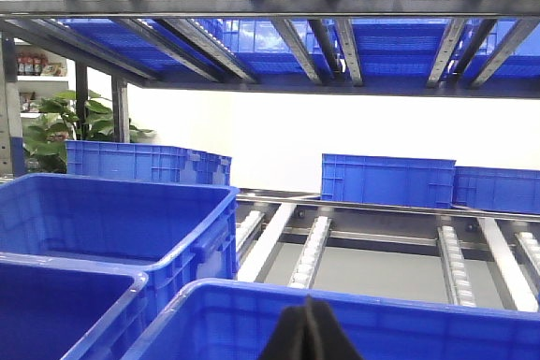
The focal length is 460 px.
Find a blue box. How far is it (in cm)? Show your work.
Position in the image: (410, 181)
Opposite edges: (322, 176), (452, 184)
Span in the image = sqrt((452 - 322)**2 + (184 - 176)**2) = 130 px
Physical span ~ 41.3 cm
Depth = focal length * physical span / span in the image = 460 * 41.3 / 130 = 146.1 cm
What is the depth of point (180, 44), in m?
1.720
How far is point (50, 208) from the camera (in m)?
0.920
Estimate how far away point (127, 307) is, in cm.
48.0
